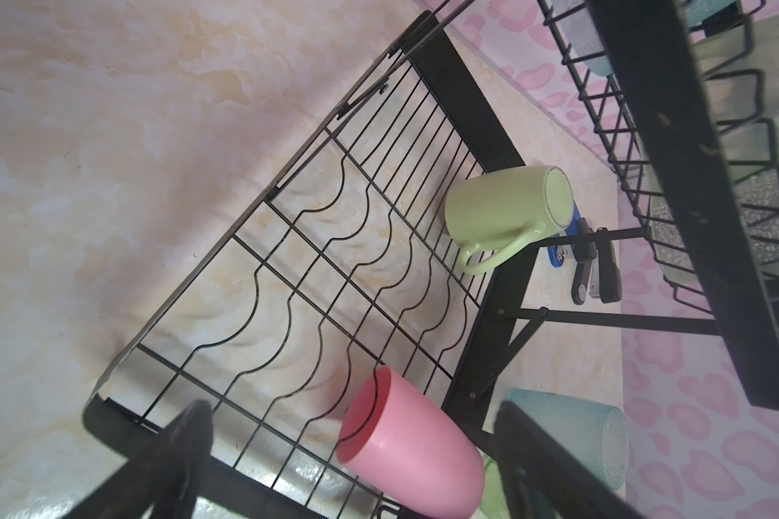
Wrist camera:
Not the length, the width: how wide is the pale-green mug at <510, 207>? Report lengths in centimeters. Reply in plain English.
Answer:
From the image, the width of the pale-green mug at <510, 207> is estimated at 8.1 centimeters.
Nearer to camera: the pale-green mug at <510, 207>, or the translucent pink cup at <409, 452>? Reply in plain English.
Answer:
Of the two, the pale-green mug at <510, 207> and the translucent pink cup at <409, 452>, the one nearest the camera is the translucent pink cup.
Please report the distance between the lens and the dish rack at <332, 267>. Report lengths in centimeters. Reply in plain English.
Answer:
The range from the camera to the dish rack at <332, 267> is 29.5 centimeters.
